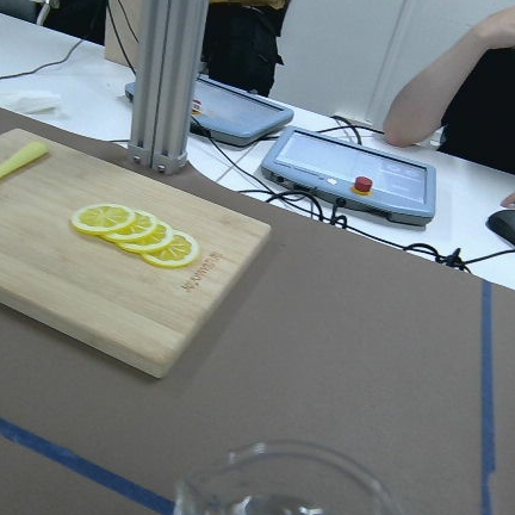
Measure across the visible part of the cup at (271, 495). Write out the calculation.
Actual span ~ 13.9 cm
Edge pixels: (177, 495), (389, 495)
Apparent span = 389 - 177 = 212 px
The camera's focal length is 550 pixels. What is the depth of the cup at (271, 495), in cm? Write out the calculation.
Depth = focal length * actual span / apparent span = 550 * 13.9 / 212 = 36.1 cm
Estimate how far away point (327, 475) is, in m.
0.365
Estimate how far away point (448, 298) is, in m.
0.564
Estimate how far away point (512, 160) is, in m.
1.192
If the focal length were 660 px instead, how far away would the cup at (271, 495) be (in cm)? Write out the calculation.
Depth = focal length * actual span / apparent span = 660 * 13.9 / 212 = 43.3 cm
